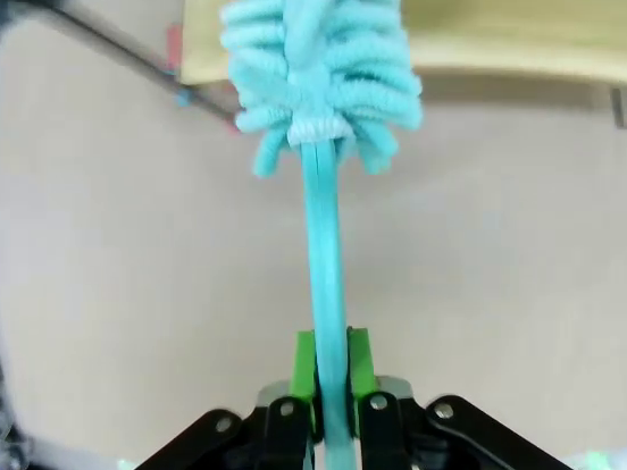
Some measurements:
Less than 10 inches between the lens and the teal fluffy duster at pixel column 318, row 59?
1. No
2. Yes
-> 2.
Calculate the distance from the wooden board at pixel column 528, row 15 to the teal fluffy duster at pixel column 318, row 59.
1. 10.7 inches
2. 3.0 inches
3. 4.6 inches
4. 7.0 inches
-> 4.
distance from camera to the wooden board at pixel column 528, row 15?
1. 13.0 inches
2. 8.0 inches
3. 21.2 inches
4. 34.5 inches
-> 2.
